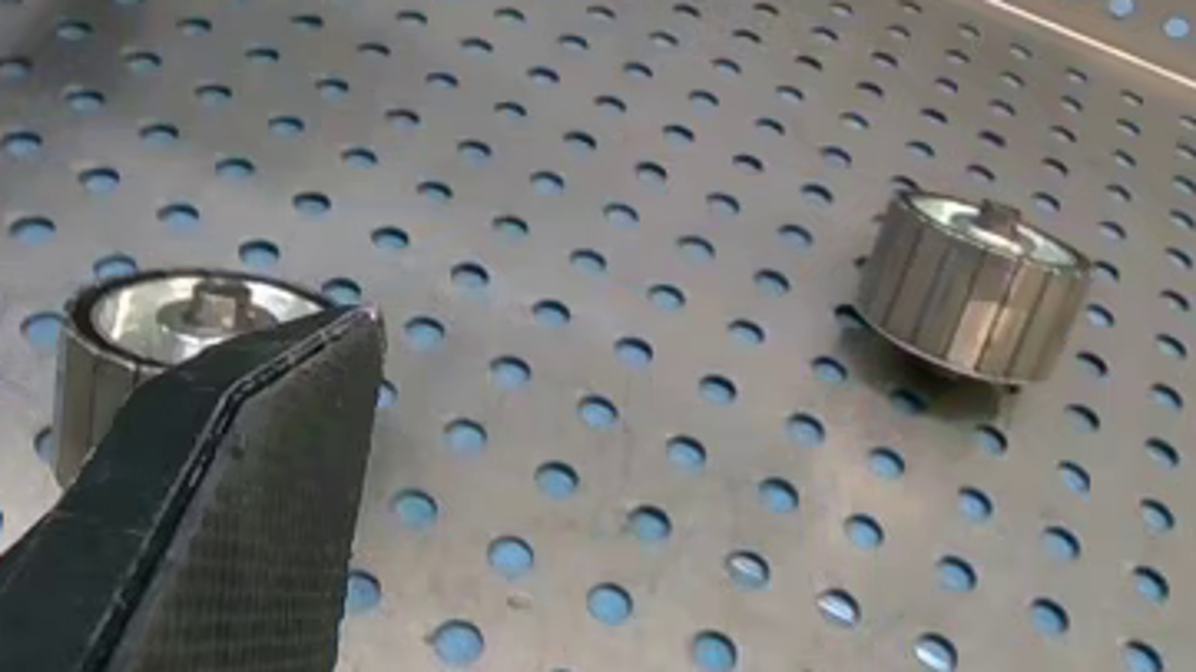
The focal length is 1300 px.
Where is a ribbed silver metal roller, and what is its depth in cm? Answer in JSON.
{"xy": [969, 286], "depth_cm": 20.9}
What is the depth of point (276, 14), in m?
0.254
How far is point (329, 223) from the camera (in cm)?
21.5
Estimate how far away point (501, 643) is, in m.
0.166
